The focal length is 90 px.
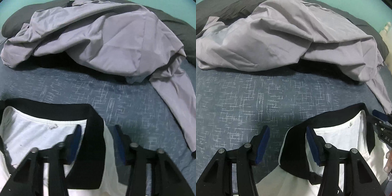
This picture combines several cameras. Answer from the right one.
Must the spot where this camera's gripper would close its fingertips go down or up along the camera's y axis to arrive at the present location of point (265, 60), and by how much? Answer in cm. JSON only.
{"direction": "up", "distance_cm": 10.1}

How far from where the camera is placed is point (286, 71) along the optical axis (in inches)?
7.62

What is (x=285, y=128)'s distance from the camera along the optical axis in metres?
0.142

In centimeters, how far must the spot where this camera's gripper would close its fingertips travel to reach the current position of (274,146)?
3.7

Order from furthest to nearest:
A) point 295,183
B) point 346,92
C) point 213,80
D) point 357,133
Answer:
point 346,92 → point 357,133 → point 213,80 → point 295,183

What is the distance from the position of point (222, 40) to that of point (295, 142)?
0.670ft

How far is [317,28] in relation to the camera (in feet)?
0.428

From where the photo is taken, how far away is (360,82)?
0.281 metres

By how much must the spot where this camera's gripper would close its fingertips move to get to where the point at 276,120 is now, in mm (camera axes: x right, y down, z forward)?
(-17, -5, 16)

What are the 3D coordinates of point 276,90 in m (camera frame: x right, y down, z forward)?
(-0.031, -0.013, 0.167)

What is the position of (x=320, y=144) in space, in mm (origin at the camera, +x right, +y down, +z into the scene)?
(25, 44, 79)

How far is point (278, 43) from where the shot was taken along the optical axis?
12.5 cm

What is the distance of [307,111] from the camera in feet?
0.549

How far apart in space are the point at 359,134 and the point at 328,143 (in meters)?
0.162

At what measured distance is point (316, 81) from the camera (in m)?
0.210

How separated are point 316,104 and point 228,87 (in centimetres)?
17.2

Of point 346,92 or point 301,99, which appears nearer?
point 301,99

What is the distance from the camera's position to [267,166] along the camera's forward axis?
107 mm

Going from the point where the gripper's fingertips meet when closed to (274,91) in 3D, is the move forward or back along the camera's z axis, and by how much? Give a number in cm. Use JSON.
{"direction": "forward", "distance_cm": 3.7}

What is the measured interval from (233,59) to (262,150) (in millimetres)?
141

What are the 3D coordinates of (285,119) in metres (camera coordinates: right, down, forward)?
(-0.014, 0.035, 0.149)

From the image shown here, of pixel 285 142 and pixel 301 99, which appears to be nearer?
pixel 285 142

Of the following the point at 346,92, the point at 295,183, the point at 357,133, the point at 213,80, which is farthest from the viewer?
the point at 346,92

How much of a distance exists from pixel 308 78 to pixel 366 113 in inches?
7.13

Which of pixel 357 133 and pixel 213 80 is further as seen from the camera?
pixel 357 133

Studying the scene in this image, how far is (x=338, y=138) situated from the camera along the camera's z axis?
0.500 feet

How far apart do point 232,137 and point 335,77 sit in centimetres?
27.6
